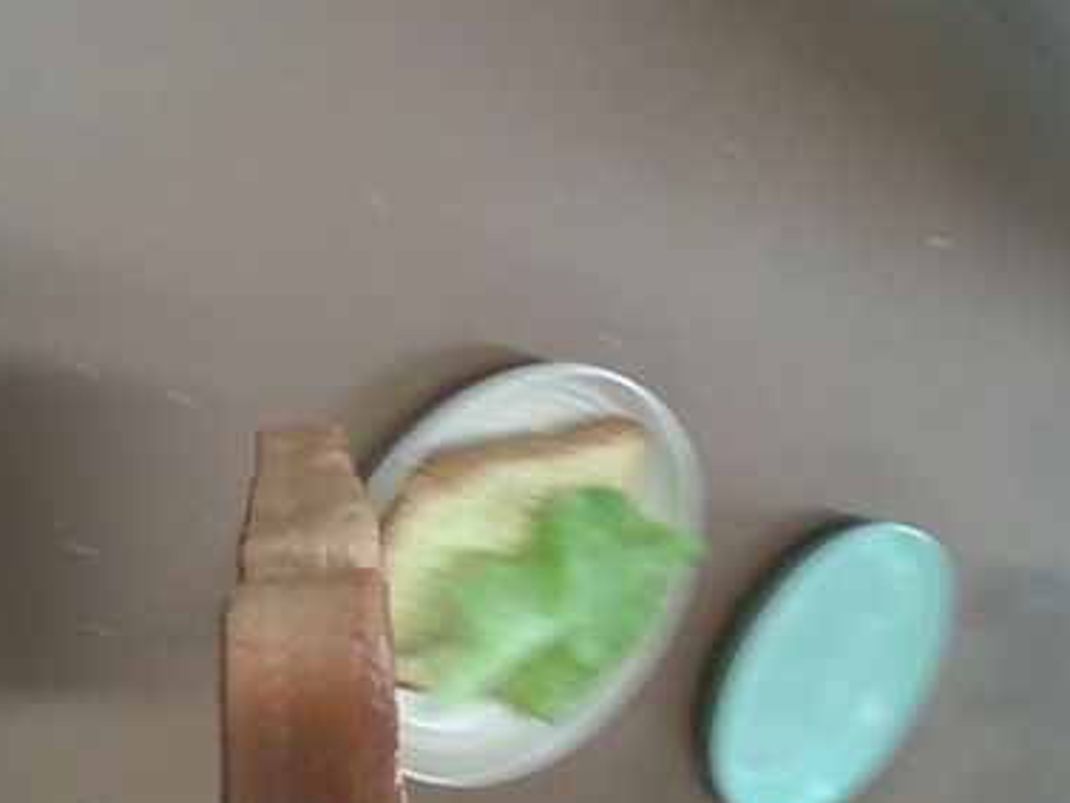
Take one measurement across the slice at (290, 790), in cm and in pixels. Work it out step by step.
Actual size ≈ 1.9 cm
Edges: (222, 794), (401, 786)
Size in the image = √((401 − 222)² + (794 − 786)²) = 179 px
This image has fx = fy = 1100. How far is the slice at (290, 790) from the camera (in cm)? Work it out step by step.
Distance from the camera = focal length × actual size / size in the image = 1100 × 1.9 / 179 = 11.7 cm
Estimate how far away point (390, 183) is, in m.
0.41
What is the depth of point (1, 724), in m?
0.40
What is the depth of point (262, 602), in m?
0.12
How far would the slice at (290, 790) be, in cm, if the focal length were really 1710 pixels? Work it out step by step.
Distance from the camera = focal length × actual size / size in the image = 1710 × 1.9 / 179 = 18.2 cm
